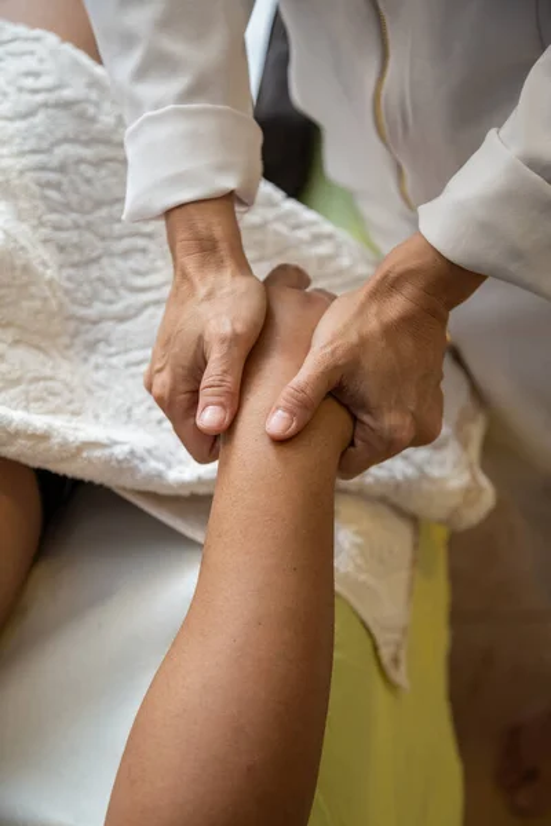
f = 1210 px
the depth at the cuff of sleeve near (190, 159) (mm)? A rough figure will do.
around 947 millimeters
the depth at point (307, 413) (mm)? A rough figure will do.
around 890 millimeters
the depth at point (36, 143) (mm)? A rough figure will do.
around 1050 millimeters
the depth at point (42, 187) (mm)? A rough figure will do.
around 1047 millimeters
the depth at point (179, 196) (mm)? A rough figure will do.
around 952 millimeters
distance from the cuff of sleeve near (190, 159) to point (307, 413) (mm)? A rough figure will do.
around 227 millimeters
